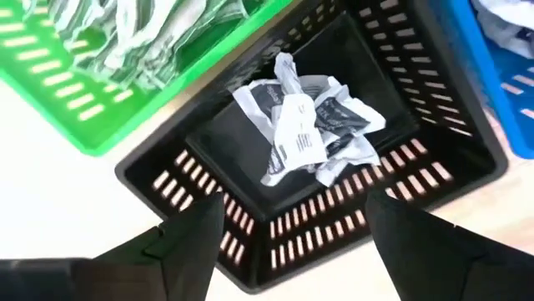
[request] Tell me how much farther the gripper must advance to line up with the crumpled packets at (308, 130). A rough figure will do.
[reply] 4 cm
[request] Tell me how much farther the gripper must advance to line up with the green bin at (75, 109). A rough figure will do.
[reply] 3 cm
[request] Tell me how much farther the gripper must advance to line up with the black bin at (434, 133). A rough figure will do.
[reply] 5 cm
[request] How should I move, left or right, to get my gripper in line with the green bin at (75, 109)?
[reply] left
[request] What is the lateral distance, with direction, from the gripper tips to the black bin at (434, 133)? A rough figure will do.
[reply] 8 cm right
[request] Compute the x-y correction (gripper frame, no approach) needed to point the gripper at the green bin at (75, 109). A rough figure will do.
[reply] 11 cm left, 3 cm up
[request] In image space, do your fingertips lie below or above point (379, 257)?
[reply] above
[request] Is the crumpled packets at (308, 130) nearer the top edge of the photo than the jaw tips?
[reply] yes
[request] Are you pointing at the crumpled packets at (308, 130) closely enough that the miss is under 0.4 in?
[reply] no
